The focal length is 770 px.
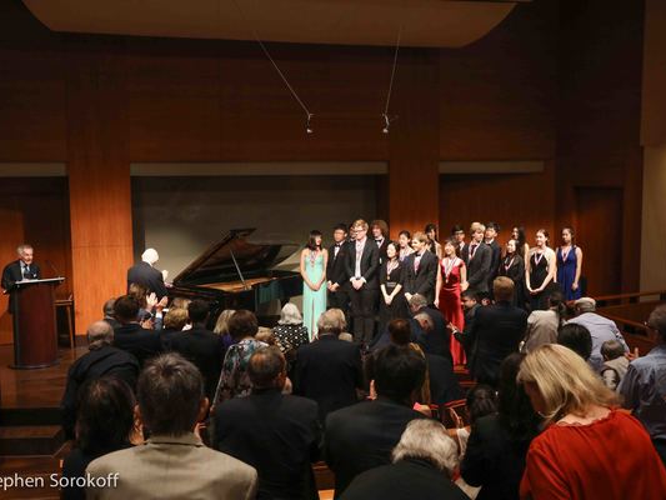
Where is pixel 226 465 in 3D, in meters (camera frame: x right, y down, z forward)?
(-0.31, 0.62, 2.23)

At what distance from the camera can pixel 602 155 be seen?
11191 millimetres

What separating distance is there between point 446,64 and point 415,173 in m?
1.73

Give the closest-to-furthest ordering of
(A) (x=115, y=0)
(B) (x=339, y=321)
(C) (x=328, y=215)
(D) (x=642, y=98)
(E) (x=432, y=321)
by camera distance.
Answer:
(B) (x=339, y=321) → (E) (x=432, y=321) → (A) (x=115, y=0) → (D) (x=642, y=98) → (C) (x=328, y=215)

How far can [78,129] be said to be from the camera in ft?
33.6

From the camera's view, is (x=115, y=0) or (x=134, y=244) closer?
(x=115, y=0)

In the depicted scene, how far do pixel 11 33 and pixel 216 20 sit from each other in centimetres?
276

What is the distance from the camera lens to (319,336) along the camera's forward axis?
4.87m

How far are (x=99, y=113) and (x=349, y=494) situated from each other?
917 centimetres

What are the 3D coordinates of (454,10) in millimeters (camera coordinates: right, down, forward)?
(1493, -2949, 9470)

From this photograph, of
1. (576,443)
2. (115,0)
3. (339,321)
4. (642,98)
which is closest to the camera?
(576,443)

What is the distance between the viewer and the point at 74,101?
10210mm

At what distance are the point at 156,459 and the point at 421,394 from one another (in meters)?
2.22

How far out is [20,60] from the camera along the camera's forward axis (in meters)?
10.0

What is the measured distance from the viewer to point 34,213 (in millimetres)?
10729

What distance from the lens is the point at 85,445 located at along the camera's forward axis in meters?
2.67

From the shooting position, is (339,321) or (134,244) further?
(134,244)

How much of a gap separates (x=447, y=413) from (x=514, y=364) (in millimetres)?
2011

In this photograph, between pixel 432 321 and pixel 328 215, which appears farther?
pixel 328 215

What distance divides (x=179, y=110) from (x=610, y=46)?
615cm

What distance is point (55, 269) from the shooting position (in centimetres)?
1045

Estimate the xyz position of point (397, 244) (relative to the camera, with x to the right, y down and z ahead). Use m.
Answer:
(0.79, -0.07, 9.36)

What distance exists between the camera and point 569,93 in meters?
11.9
